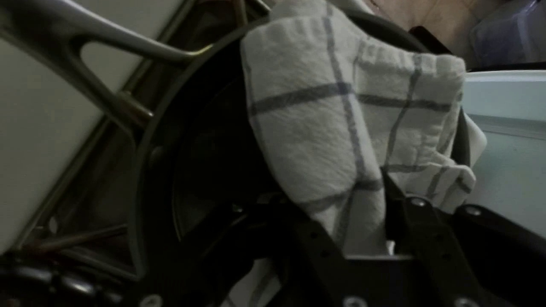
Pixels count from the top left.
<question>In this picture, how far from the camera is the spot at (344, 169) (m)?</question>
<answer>That's 0.119 m.</answer>
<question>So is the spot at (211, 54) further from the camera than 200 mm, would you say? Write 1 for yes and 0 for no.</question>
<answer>0</answer>
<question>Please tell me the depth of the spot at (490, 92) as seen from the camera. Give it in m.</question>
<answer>0.380 m.</answer>
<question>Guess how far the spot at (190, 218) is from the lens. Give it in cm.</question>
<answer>18.0 cm or so.</answer>
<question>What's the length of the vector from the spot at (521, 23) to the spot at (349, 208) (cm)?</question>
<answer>145.0 cm</answer>
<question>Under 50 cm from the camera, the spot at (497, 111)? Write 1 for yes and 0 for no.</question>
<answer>1</answer>
